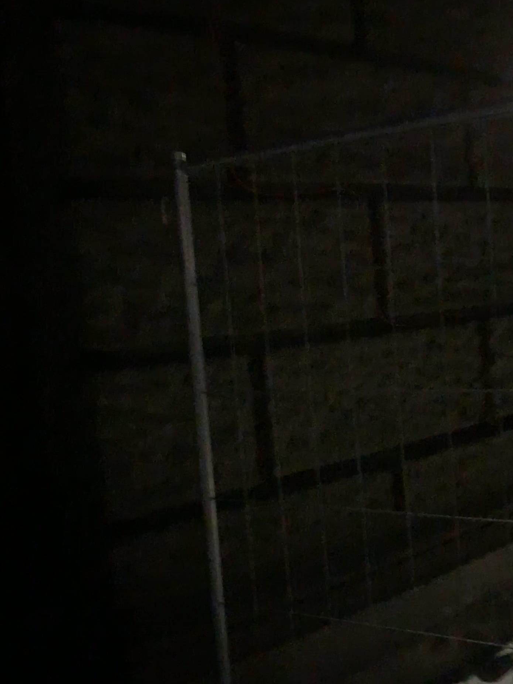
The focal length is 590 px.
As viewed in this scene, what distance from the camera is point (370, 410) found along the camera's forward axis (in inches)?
88.9

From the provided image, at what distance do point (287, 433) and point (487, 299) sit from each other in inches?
47.3

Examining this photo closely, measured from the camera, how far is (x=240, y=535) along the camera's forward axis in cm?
199

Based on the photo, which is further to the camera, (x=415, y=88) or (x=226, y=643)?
(x=415, y=88)

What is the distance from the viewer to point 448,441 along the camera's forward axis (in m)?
2.53

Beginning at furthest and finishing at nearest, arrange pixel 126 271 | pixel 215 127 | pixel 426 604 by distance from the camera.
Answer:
pixel 426 604 → pixel 215 127 → pixel 126 271

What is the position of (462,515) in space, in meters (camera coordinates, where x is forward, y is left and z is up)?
(2.56, -0.88, -0.75)

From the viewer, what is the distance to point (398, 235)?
232 centimetres

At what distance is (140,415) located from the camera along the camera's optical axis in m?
1.80

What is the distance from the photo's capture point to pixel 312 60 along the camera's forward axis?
6.89ft

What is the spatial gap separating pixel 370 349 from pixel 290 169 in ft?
2.40

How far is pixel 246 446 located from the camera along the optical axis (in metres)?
2.02

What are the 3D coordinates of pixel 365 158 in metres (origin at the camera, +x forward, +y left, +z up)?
(2.23, -0.41, 0.69)

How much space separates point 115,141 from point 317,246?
0.78 meters

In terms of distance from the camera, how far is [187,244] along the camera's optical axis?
1557mm

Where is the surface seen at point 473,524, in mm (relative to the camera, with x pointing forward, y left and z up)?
(2578, -939, -789)

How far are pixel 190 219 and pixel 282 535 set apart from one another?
1.12 meters

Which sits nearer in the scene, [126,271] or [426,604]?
[126,271]

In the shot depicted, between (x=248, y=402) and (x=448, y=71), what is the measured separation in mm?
1653

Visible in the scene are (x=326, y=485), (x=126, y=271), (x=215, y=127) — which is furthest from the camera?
(x=326, y=485)

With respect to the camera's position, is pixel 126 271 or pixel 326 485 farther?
pixel 326 485

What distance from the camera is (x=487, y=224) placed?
261 centimetres

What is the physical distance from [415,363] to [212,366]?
898 millimetres
